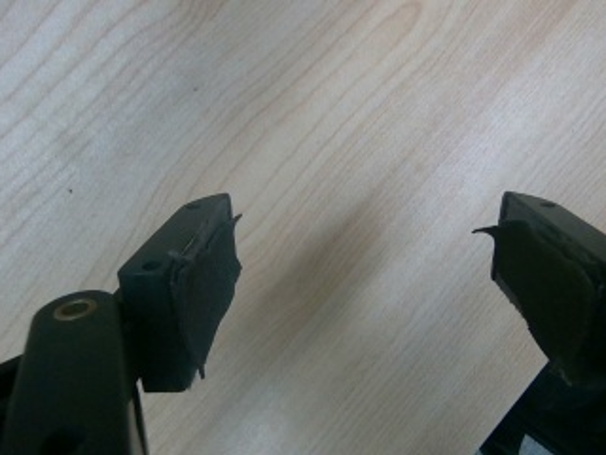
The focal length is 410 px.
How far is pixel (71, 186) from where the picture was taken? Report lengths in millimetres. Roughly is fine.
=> About 140mm
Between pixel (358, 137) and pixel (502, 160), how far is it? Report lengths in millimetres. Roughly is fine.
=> About 55mm
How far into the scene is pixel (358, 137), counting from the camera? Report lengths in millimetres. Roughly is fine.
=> About 144mm
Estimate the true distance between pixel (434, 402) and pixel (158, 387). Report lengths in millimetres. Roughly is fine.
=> About 110mm
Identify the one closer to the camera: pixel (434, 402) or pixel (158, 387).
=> Pixel (158, 387)
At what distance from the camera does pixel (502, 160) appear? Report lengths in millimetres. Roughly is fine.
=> About 147mm
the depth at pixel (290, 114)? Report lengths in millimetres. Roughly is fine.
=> About 142mm
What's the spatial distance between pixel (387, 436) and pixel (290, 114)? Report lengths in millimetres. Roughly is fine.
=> About 122mm
